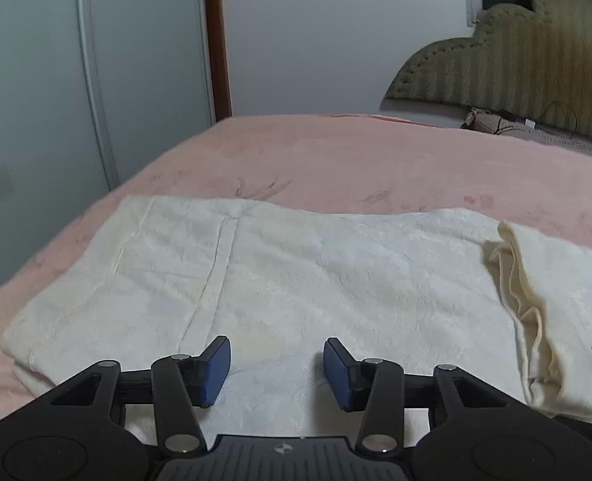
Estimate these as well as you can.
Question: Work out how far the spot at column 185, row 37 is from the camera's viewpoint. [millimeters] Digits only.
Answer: 1149

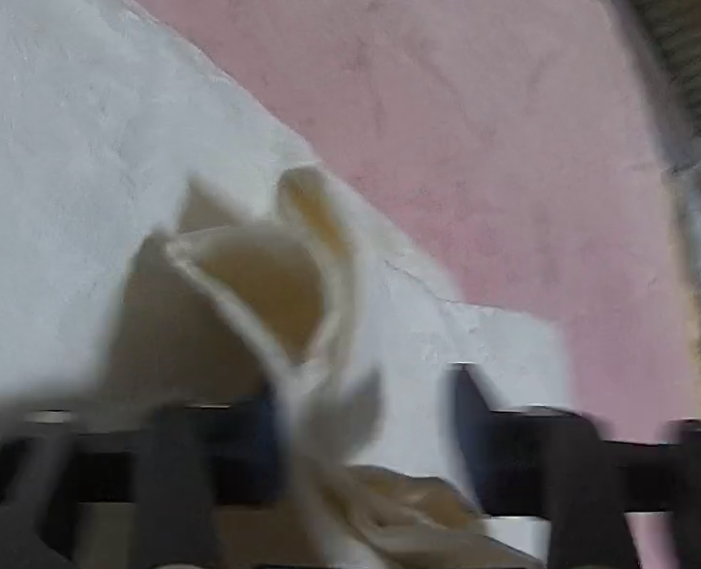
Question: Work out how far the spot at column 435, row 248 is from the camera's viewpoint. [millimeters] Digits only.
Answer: 295

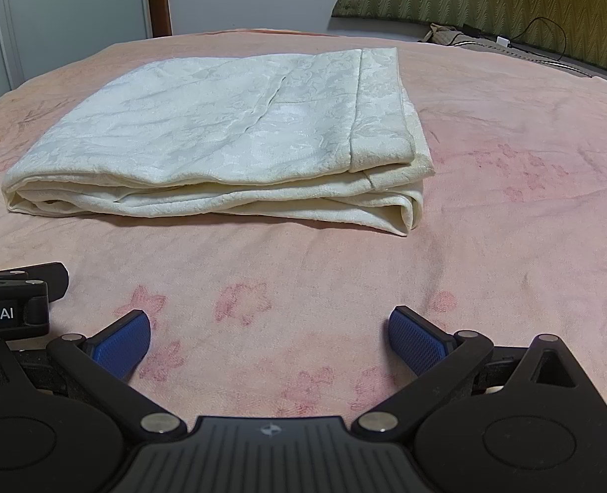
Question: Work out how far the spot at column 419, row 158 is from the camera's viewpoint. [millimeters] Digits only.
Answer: 179

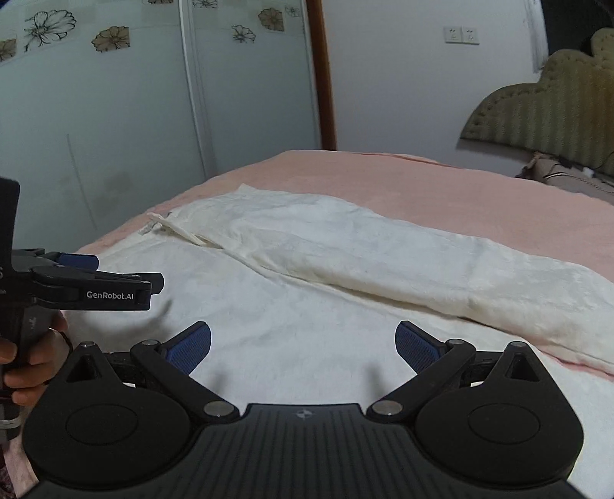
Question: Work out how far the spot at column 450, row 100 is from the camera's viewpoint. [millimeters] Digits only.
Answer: 1112

